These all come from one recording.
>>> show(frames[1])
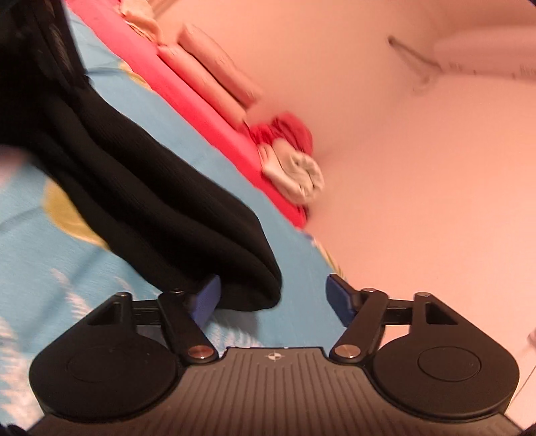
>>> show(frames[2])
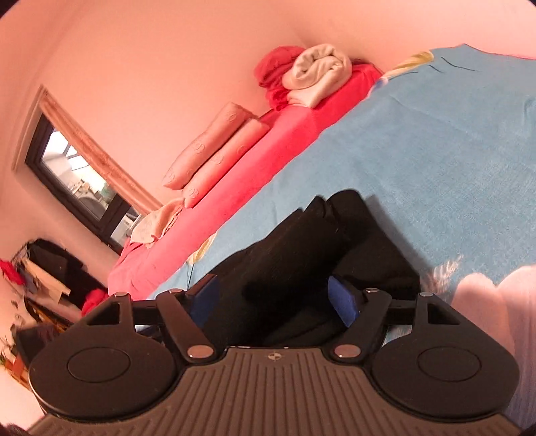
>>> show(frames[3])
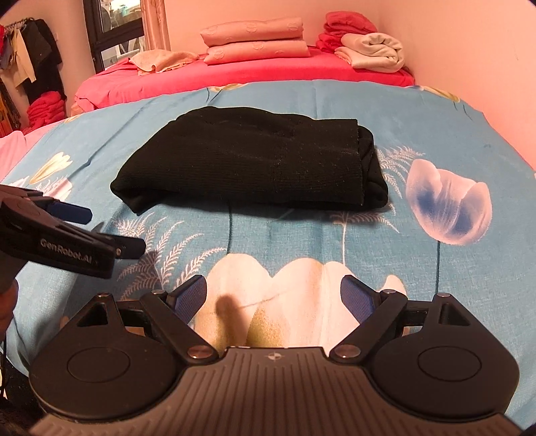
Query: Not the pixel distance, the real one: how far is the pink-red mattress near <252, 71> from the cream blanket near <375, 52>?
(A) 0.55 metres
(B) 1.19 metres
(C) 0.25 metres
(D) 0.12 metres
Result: A
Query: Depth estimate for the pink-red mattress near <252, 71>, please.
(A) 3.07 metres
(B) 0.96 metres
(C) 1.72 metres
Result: B
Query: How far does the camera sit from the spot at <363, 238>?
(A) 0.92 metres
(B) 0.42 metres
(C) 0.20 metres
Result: C
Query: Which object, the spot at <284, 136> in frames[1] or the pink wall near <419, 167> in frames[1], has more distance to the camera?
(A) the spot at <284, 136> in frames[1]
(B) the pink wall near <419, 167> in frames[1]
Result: A
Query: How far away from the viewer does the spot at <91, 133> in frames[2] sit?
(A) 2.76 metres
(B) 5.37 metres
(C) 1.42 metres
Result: C
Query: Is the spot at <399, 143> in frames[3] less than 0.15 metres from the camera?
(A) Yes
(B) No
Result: B
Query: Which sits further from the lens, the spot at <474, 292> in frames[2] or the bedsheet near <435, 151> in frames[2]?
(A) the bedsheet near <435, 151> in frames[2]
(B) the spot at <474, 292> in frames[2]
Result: A
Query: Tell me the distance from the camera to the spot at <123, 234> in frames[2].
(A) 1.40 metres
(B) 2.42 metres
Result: B
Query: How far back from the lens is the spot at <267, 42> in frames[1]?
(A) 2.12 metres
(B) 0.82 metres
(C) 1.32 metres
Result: C
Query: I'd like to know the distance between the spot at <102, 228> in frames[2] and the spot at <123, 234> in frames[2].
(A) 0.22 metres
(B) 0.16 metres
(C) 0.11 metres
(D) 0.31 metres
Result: D
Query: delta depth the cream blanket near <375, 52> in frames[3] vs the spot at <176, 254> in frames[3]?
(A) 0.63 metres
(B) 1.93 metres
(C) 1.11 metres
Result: A
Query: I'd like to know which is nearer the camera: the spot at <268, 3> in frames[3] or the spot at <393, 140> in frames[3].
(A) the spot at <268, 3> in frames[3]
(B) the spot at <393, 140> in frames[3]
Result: B
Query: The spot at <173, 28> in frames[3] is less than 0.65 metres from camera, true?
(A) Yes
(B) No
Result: B
